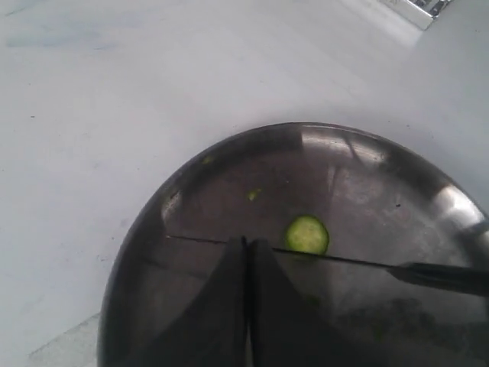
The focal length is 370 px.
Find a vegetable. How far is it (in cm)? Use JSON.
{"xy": [306, 235], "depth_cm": 23.6}
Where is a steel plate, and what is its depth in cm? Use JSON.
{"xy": [390, 209], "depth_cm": 26.5}
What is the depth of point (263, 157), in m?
0.27
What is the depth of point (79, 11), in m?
0.34
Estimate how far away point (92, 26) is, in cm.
33.0
